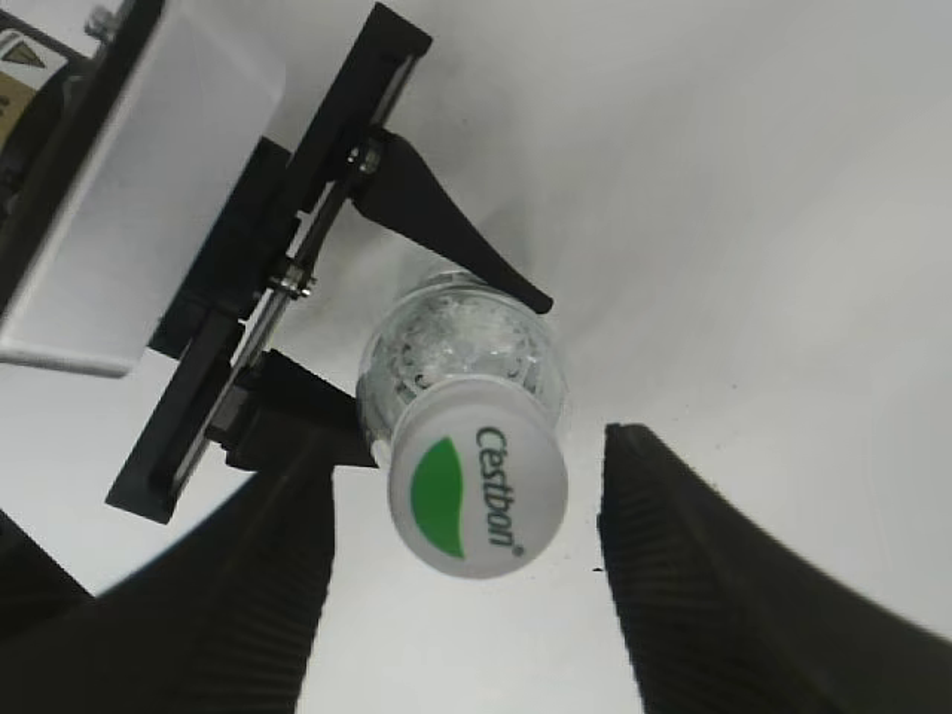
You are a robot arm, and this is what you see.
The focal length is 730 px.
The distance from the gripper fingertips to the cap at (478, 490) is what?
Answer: 0.3 cm
